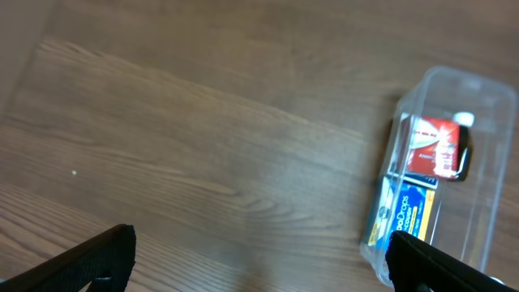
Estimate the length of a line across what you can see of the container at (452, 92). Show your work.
True span ~ 21.4 cm
Edges: (381, 168), (499, 196)
Span in pixels = sqrt((499 - 381)**2 + (196 - 168)**2) = 121 px
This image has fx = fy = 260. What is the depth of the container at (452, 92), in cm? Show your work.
Depth = focal length * true span / span in pixels = 260 * 21.4 / 121 = 46.0 cm
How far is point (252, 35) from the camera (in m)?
0.50
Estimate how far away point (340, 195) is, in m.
0.45
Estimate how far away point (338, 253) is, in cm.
44.0
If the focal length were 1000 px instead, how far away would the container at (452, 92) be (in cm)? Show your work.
Depth = focal length * true span / span in pixels = 1000 * 21.4 / 121 = 176.9 cm
